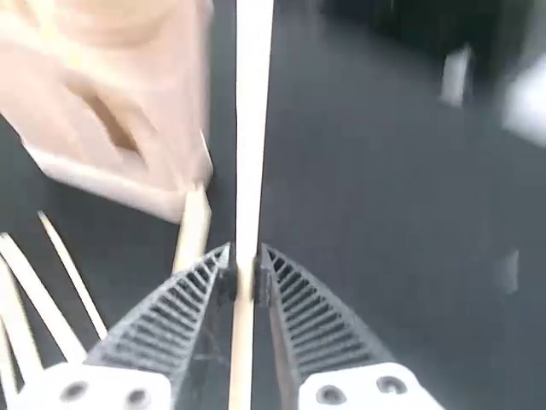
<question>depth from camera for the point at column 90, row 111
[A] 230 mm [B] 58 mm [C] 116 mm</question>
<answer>[A] 230 mm</answer>
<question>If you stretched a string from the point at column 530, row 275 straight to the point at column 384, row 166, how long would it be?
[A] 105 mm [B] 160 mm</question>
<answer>[B] 160 mm</answer>
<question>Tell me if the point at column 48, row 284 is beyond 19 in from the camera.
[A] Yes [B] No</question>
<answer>[B] No</answer>
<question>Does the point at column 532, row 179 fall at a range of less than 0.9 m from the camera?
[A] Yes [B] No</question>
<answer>[A] Yes</answer>
